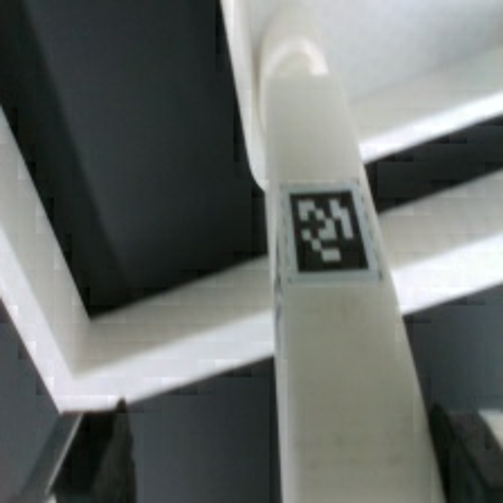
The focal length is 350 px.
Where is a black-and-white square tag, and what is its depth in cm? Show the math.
Pixel: (328, 232)
Endpoints: (291, 235), (367, 228)
Span in the image = sqrt((367 - 291)**2 + (235 - 228)**2) = 76 px
Real span ~ 2.4 cm
Distance from the camera = focal length * real span / span in the image = 350 * 2.4 / 76 = 11.1 cm
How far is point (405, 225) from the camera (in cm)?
21.0
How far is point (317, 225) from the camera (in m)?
0.110
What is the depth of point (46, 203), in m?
0.225
